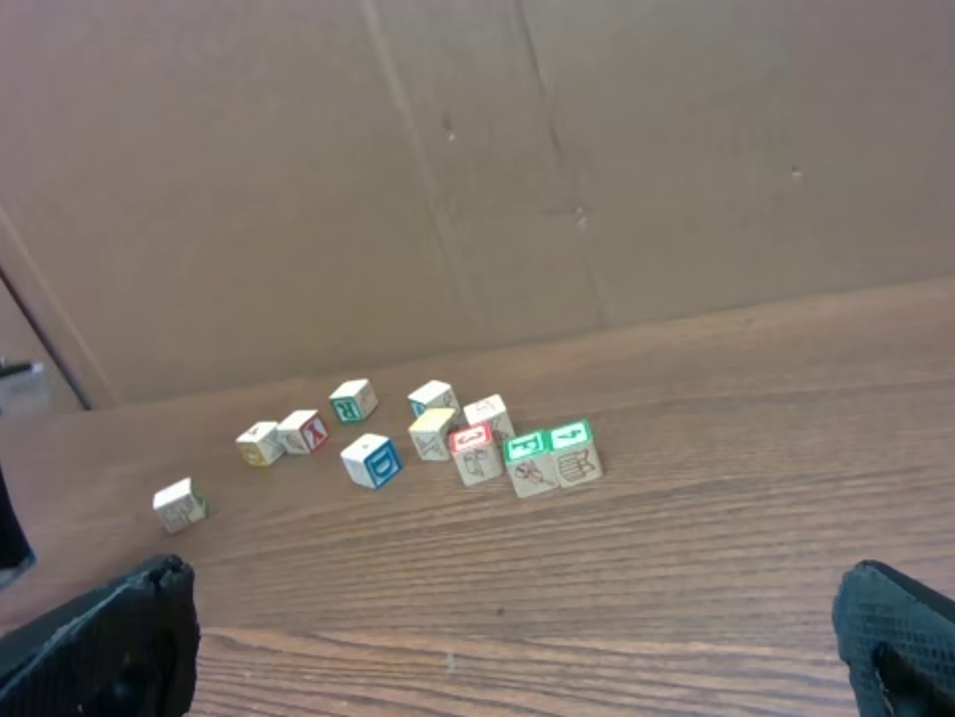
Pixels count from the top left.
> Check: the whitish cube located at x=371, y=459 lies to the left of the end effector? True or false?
true
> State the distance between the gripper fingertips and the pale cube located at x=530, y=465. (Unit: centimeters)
34.0 cm
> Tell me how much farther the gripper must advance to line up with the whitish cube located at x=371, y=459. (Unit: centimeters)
35.2 cm
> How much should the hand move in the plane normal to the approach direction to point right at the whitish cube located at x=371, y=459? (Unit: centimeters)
left: 12.8 cm, down: 21.1 cm
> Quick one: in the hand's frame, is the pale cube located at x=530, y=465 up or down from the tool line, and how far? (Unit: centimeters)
down: 17.5 cm
